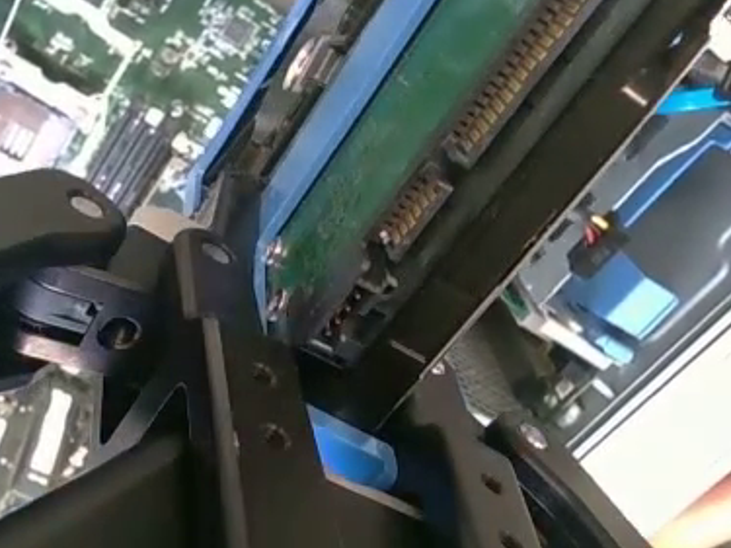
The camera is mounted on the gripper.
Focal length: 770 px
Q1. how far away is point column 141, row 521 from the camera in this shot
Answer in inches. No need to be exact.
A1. 3 inches

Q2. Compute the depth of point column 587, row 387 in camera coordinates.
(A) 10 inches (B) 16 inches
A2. B

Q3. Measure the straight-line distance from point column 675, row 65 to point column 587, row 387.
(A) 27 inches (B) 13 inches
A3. B

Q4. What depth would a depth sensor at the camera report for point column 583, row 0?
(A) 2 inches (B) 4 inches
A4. B

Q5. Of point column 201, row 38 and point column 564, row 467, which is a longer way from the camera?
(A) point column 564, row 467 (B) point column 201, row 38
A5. B

